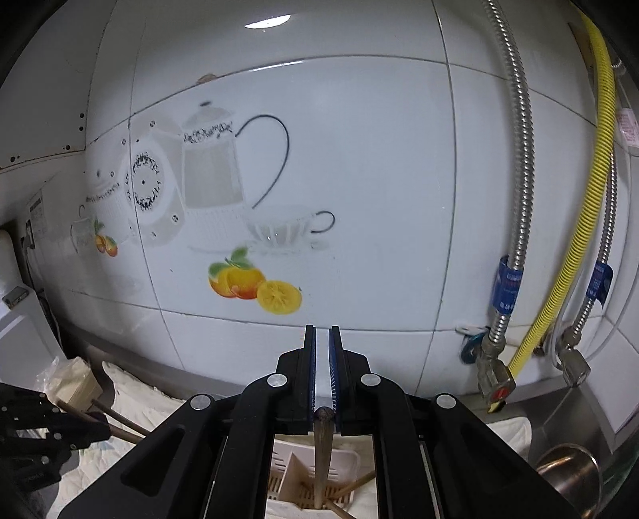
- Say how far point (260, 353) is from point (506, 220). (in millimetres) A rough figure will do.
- Approx. 293 mm
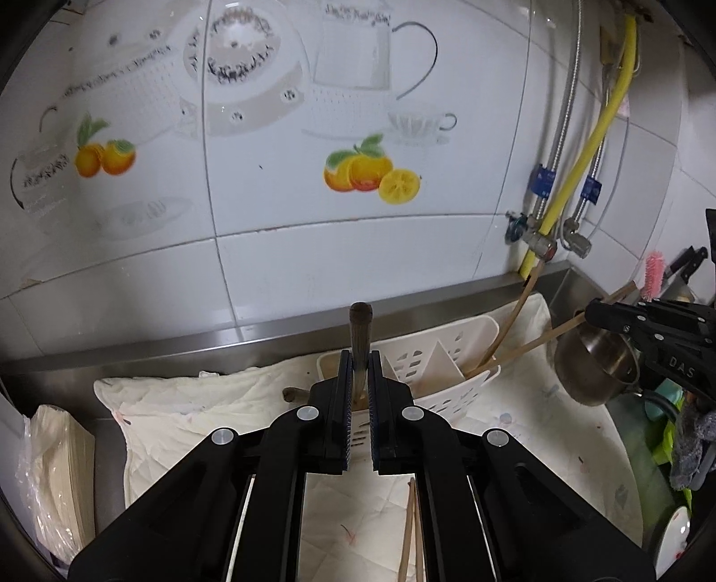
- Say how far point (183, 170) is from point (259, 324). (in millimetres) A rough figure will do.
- Approx. 180 mm
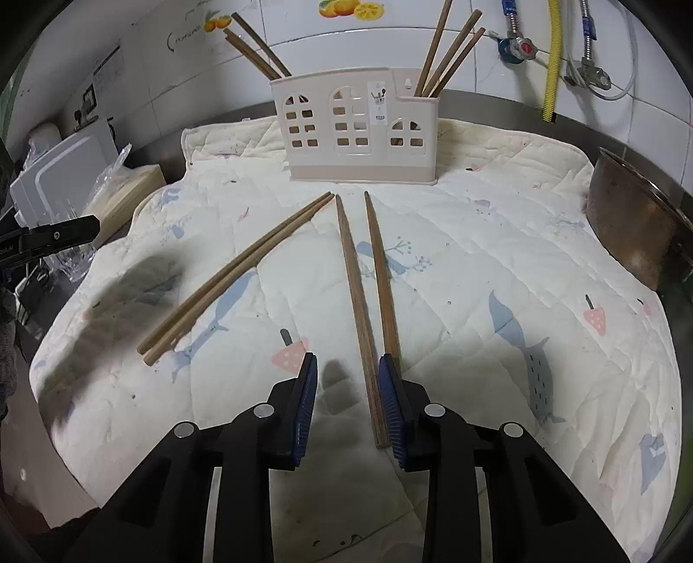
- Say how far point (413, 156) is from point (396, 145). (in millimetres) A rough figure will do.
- Approx. 23 mm
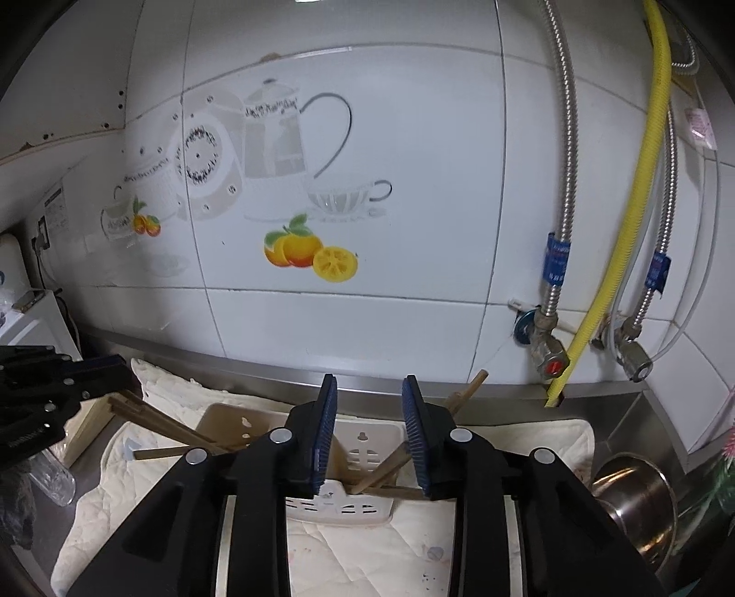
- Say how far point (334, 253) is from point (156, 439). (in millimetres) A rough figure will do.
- Approx. 413 mm
